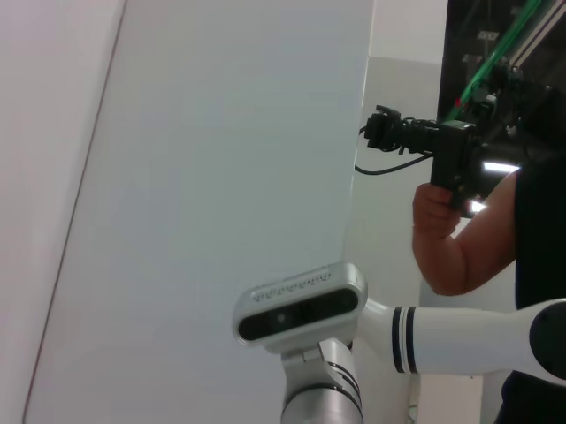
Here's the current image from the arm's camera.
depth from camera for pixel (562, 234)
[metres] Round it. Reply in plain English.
Approximately 0.84 metres.

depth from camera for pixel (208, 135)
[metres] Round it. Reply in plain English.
Approximately 0.78 metres.

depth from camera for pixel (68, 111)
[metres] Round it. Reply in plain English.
Approximately 0.70 metres.

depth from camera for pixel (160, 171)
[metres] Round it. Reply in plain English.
Approximately 0.77 metres.

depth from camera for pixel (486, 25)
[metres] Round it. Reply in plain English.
Approximately 4.82 metres.

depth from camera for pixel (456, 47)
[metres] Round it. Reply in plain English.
Approximately 5.19 metres.

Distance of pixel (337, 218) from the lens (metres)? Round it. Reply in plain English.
Somewhere near 0.78 metres.

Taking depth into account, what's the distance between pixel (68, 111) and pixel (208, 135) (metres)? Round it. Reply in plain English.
That's roughly 0.19 metres.

